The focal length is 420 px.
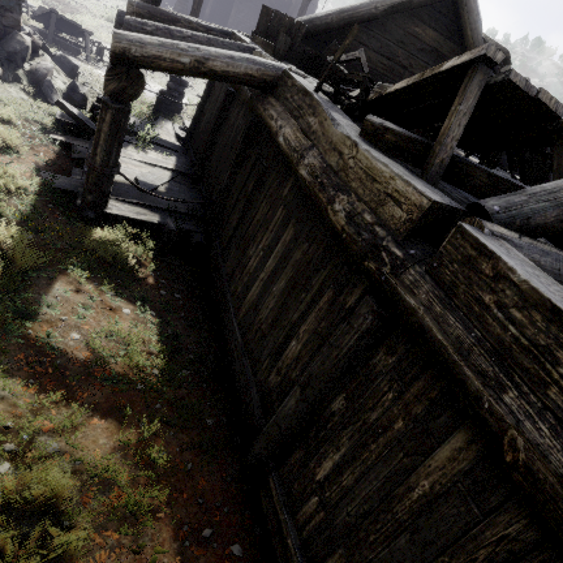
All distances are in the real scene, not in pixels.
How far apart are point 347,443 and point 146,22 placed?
8.02 meters

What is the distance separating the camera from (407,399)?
293 cm

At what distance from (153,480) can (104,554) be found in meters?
0.81

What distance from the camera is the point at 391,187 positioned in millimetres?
3710

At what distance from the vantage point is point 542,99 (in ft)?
13.0

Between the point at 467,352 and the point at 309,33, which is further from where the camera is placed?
the point at 309,33

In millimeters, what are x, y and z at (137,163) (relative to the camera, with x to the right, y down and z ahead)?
(-3164, -2546, 9472)

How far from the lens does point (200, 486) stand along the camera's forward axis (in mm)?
4003

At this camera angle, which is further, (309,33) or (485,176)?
(309,33)

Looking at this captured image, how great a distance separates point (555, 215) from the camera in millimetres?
3326

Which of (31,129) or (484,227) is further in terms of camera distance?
(31,129)

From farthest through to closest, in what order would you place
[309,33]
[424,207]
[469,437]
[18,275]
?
1. [309,33]
2. [18,275]
3. [424,207]
4. [469,437]

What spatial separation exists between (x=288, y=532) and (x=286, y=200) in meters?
3.88

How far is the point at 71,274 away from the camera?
5.86 metres

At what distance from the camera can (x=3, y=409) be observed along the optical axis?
12.3ft

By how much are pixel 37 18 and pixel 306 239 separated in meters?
18.1

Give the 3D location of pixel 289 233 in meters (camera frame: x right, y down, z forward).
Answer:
(0.11, -0.57, 5.25)

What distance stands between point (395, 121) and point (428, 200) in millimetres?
2948

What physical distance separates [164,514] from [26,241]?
3923 mm

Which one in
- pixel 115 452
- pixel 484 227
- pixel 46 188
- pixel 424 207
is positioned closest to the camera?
pixel 484 227

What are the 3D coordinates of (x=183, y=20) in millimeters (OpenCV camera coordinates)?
(-2173, -5731, 9811)

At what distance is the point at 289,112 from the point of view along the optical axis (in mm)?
6049

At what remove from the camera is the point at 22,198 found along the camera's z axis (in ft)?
21.6
